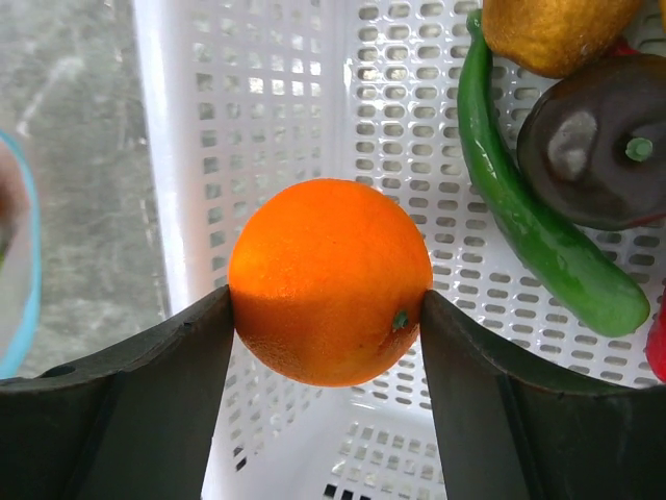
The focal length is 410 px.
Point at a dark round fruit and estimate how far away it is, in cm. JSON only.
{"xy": [598, 141], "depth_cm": 13.8}
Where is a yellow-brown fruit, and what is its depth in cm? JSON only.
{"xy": [552, 31], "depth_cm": 14.6}
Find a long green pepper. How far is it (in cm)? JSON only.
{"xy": [531, 224], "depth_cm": 18.2}
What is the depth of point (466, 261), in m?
0.227
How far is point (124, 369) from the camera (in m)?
0.076
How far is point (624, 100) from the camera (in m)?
0.135
